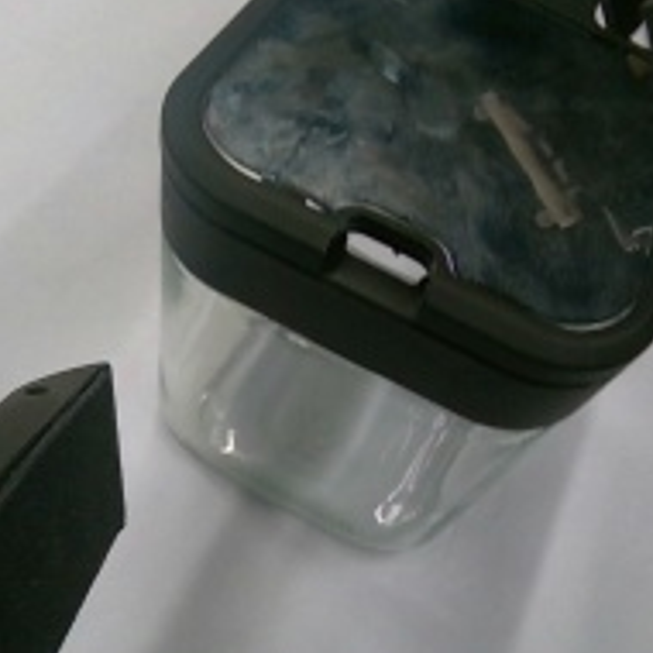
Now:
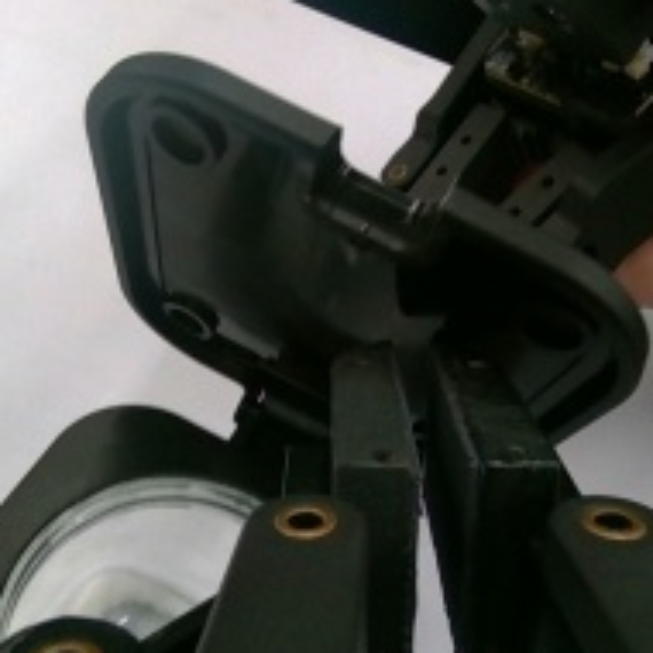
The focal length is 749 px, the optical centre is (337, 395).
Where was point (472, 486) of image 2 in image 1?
on the gripper
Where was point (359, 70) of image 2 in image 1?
out of view
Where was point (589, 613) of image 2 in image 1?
on the gripper
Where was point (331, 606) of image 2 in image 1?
on the gripper
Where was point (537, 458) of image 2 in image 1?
on the gripper
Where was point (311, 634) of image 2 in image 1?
on the gripper
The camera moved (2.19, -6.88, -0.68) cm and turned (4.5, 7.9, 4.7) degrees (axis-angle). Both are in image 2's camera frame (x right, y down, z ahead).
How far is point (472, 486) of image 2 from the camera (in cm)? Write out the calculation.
Same point in image 1: it moves with the camera, so can't triangulate
Depth ≈ 7.9 cm
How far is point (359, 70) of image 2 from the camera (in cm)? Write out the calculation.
Same point in image 1: out of view, so can't triangulate
Depth ≈ 38.9 cm
